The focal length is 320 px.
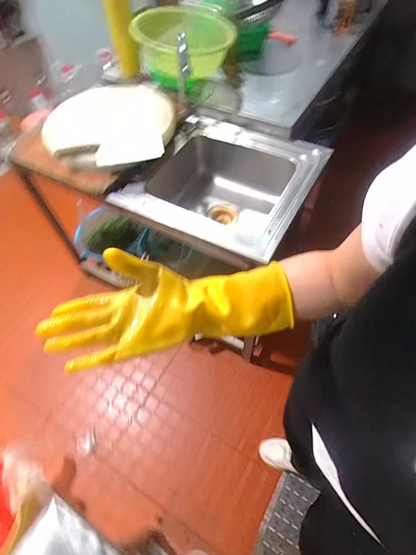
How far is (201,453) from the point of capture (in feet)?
4.154

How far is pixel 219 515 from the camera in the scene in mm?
1140

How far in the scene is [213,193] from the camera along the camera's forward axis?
3.943ft

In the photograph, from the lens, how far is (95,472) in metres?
1.229

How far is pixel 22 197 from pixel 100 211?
0.432m

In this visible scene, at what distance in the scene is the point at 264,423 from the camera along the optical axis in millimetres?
1320

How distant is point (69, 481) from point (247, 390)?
2.579ft

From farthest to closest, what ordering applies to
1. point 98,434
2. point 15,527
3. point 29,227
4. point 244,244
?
point 29,227
point 98,434
point 15,527
point 244,244

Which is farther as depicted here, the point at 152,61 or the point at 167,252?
the point at 167,252

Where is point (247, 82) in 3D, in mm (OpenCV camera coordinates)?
(152, -759, 1245)

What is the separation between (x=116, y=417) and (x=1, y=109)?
2122mm

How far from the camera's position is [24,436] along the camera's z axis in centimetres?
155.9

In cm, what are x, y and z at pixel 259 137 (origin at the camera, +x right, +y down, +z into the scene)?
(18.4, -50.3, 114.7)

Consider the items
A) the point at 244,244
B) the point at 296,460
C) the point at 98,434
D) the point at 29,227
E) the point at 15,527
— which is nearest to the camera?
the point at 244,244

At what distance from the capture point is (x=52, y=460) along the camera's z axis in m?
1.499

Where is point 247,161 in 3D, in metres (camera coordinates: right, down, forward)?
(0.134, -0.396, 1.096)

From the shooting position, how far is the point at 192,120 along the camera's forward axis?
111.0 cm

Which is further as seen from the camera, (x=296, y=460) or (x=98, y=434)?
(x=98, y=434)

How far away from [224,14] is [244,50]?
361mm

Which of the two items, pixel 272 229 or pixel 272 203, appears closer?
pixel 272 229

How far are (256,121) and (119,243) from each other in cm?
86.5

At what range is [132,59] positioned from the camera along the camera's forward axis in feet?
4.068

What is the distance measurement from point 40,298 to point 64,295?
113 millimetres
